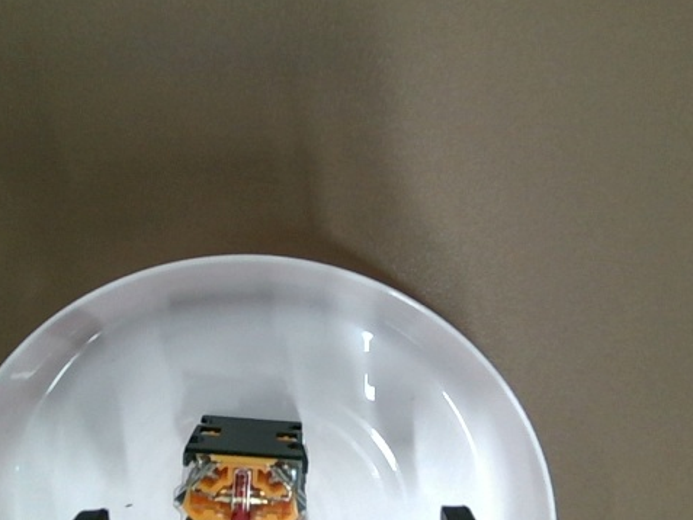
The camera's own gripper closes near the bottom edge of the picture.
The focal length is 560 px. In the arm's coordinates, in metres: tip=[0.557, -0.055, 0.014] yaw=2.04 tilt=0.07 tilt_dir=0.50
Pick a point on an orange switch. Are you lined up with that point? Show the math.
Orange switch: pixel (246, 504)
Spot straight below the gripper: (275, 517)
Offset right in the image ≈ -0.008 m
Offset up in the image ≈ 0.009 m
Image right, in the arm's axes = (cos(yaw), sin(yaw)) = (cos(2.04), sin(2.04)) = (-0.452, 0.892)
Image up, in the arm's axes = (-sin(yaw), cos(yaw)) = (-0.892, -0.452)
Move = offset right * image right + offset up * image up = -0.008 * (-0.452, 0.892) + 0.009 * (-0.892, -0.452) = (-0.004, -0.011) m
Target = tip + move = (0.557, -0.055) + (-0.004, -0.011) = (0.553, -0.066) m
Length of the move = sqrt((-0.004)^2 + (-0.011)^2) = 0.012 m
Lined up (within 0.02 m)? 0.012 < 0.02, so yes
